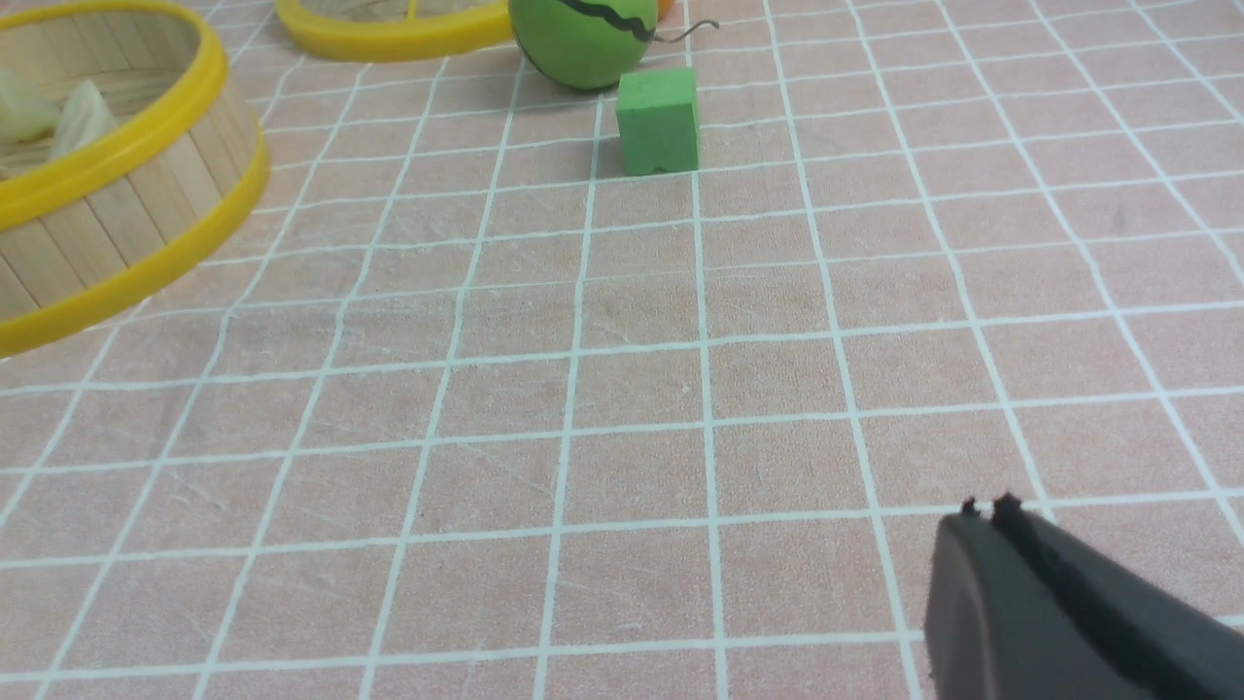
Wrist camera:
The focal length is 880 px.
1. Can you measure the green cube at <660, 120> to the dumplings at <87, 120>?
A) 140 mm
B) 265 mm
B) 265 mm
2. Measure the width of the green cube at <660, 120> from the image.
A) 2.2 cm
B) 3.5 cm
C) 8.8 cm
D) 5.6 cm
B) 3.5 cm
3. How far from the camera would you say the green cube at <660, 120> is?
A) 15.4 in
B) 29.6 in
A) 15.4 in
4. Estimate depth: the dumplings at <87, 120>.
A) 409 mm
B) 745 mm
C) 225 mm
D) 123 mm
A) 409 mm
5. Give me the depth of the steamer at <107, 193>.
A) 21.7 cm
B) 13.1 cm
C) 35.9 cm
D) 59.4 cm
C) 35.9 cm
